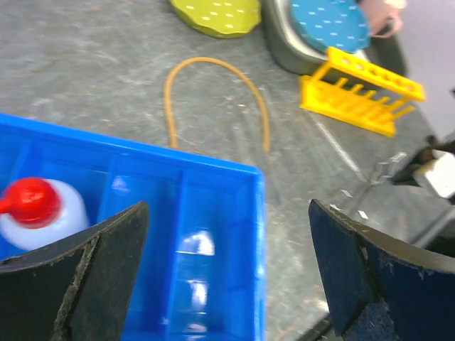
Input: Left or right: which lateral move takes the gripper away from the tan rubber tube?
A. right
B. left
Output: A. right
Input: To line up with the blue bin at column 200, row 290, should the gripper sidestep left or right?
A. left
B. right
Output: A. left
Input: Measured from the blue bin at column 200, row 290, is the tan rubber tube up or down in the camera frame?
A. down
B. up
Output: B. up
